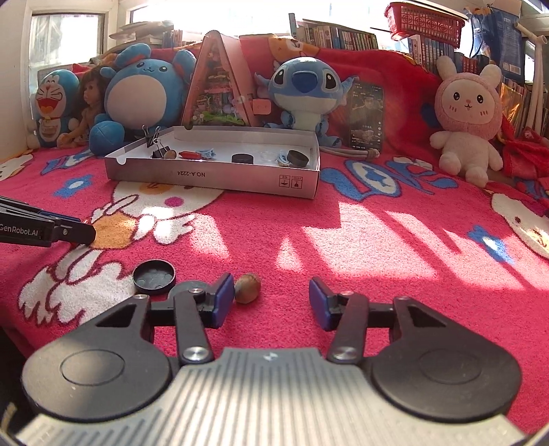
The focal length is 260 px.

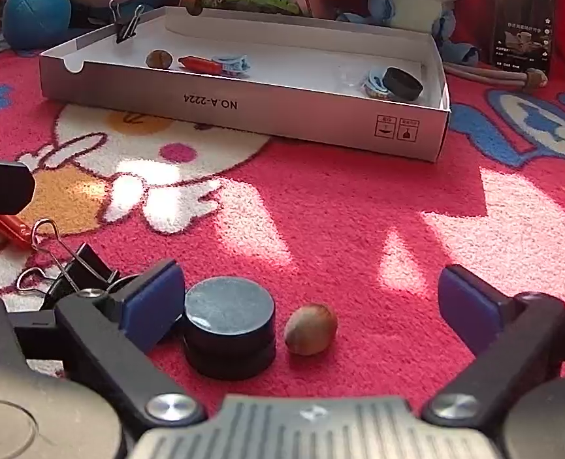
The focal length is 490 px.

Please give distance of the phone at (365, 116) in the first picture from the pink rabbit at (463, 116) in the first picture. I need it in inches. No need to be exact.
~9 inches
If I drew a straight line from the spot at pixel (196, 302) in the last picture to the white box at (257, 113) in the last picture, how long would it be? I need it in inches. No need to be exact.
Looks like 7 inches.
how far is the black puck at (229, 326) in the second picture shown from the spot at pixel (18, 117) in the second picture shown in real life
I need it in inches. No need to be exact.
Roughly 10 inches.
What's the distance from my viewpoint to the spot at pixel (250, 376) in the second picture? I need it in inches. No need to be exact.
About 6 inches.
